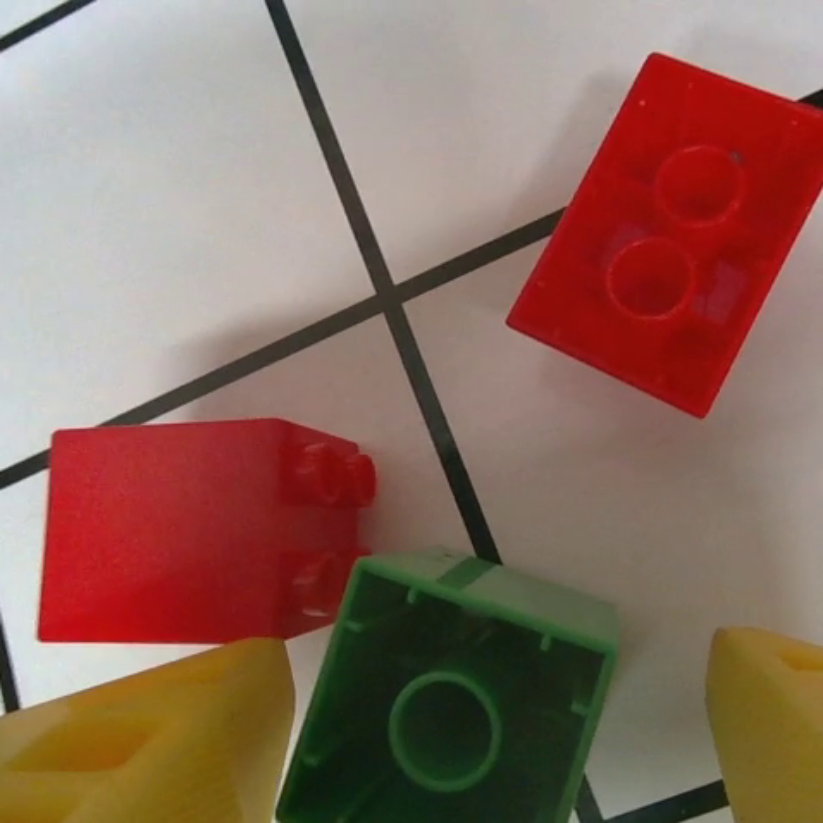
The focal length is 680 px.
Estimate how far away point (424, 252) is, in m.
0.130
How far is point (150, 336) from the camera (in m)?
0.139
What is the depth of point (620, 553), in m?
0.115
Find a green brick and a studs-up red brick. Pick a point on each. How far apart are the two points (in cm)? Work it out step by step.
Green brick: pixel (457, 689), depth ≈ 8.1 cm
Studs-up red brick: pixel (680, 233), depth ≈ 10.0 cm
Gap across the image ≈ 6.8 cm
Depth gap = 10.0 − 8.1 = 1.9 cm
Distance = √(gap across the image² + depth gap²) = √(6.8² + 1.9²) = 7.1 cm
